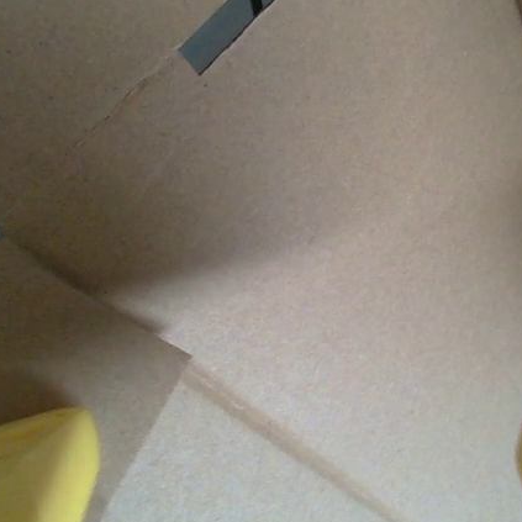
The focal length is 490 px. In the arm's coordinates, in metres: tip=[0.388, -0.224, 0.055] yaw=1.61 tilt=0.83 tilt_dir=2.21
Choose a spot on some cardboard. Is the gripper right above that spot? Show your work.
Cardboard: pixel (12, 346)
Going straight down, the gripper lands at: (193, 385)
Offset right in the image ~ -0.041 m
Offset up in the image ~ 0.016 m
Image right, in the arm's axes = (cos(yaw), sin(yaw)) = (cos(1.61), sin(1.61)) = (-0.039, 0.999)
Image up, in the arm's axes = (-sin(yaw), cos(yaw)) = (-0.999, -0.039)
Move = offset right * image right + offset up * image up = -0.041 * (-0.039, 0.999) + 0.016 * (-0.999, -0.039) = (-0.014, -0.042) m
Goal = tip + move = (0.388, -0.224) + (-0.014, -0.042) = (0.374, -0.266) m
Distance to move = sqrt((-0.014)**2 + (-0.042)**2) = 0.044 m
Lined up (within 0.02 m)? 0.044 >= 0.02, so no
